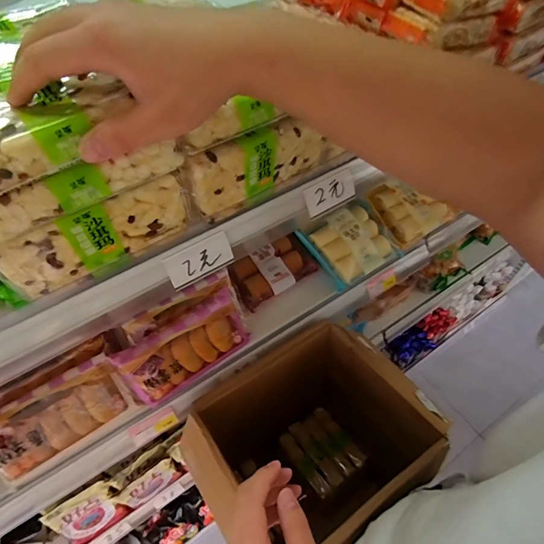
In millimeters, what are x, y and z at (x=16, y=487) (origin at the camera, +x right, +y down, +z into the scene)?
(-336, 284, 490)

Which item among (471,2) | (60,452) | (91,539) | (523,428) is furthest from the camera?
(91,539)

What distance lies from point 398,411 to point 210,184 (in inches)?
18.13

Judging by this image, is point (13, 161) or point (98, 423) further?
point (98, 423)

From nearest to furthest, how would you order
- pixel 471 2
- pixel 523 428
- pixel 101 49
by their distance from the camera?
pixel 101 49, pixel 523 428, pixel 471 2

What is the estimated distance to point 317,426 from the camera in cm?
82.0

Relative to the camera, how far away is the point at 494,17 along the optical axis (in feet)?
1.477

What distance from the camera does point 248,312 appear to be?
0.644 m

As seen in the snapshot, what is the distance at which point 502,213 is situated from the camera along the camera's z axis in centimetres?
28.5

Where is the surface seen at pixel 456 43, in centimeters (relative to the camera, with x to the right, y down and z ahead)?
(22.1, -27.4, 44.6)

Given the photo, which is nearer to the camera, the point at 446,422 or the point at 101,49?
the point at 101,49

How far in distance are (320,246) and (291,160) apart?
0.309m

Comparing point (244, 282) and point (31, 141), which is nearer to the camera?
point (31, 141)

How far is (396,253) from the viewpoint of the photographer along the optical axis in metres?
0.694

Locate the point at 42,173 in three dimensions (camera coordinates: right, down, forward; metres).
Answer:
(-0.154, -0.066, 0.250)

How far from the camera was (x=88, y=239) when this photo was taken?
303 millimetres

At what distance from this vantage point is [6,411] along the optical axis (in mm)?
485

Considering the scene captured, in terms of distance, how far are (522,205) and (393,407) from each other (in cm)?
41.1

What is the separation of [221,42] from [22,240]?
0.640ft

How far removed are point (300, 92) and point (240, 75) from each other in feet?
0.138

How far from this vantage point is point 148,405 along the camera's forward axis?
1.809ft

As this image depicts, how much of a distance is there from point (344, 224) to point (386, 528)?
0.452 meters

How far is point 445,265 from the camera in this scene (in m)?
1.123
